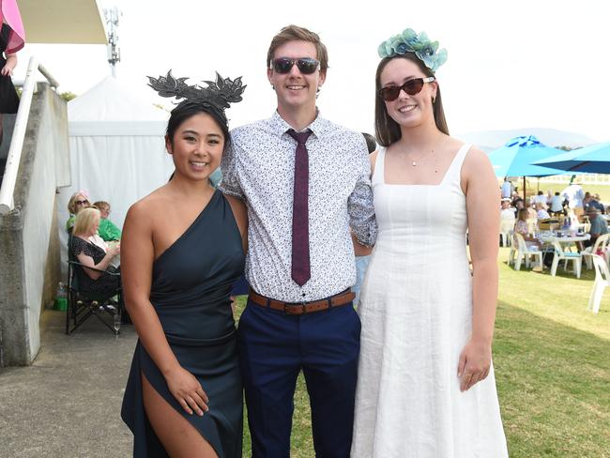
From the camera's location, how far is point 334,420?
9.07 feet

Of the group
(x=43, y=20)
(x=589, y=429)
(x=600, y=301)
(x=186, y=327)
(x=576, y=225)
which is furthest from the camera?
(x=576, y=225)

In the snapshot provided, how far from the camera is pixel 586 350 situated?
275 inches

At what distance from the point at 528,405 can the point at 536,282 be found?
7541mm

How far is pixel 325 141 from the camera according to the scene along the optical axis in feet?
9.15

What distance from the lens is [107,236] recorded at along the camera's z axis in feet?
27.2

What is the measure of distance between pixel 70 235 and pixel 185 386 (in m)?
5.49

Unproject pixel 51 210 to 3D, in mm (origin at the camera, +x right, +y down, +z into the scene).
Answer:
(-3206, -231, 7570)

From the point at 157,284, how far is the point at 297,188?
73 cm

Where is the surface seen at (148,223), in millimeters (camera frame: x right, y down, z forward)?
(-623, -21, 2389)

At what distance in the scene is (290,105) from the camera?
2.77m

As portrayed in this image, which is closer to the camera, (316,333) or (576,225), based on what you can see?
(316,333)

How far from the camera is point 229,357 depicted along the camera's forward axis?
104 inches

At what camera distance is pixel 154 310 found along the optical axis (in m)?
2.43

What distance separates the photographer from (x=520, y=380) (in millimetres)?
5699

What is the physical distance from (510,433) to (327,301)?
2605mm

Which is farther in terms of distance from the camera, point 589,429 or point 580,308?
point 580,308

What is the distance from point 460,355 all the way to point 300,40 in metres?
1.60

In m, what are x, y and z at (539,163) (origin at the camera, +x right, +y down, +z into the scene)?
(5.61, -1.56, 14.36)

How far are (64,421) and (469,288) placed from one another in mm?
3074

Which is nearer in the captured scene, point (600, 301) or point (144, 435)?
point (144, 435)

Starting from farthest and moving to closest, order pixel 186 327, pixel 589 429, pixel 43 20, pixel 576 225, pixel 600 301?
pixel 576 225
pixel 43 20
pixel 600 301
pixel 589 429
pixel 186 327

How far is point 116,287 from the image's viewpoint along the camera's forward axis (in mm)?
6562
